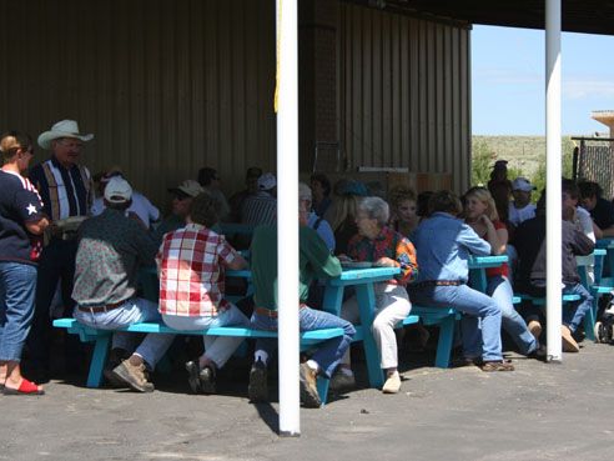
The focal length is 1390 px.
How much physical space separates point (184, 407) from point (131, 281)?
101cm

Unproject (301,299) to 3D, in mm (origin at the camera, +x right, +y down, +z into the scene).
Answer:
(-35, 428, 8650)

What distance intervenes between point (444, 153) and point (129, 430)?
14339 mm

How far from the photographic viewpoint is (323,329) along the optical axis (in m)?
8.67

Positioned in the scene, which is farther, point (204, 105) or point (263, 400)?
point (204, 105)

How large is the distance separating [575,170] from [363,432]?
14.2 metres

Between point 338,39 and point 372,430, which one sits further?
point 338,39

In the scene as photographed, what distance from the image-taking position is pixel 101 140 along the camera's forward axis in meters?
14.4

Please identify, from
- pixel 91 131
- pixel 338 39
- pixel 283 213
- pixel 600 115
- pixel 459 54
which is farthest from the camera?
pixel 600 115

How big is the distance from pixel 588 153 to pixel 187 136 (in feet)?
30.0

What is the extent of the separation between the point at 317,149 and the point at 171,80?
2897mm

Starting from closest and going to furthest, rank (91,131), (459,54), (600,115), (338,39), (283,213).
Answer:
(283,213) → (91,131) → (338,39) → (459,54) → (600,115)

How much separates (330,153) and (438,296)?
815cm

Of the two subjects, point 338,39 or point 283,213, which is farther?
point 338,39

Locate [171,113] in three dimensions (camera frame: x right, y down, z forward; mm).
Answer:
(-1501, -1301, 15397)

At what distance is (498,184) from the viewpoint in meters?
14.0

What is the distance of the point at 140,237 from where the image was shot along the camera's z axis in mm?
9146

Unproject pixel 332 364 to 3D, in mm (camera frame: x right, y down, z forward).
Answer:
(161, 842, 8733)

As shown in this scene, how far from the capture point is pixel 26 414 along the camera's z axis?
27.5 feet

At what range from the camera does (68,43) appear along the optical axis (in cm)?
1401

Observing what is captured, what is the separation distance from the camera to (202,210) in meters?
8.83

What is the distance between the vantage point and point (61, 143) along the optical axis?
976cm

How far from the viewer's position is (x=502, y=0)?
1846 centimetres
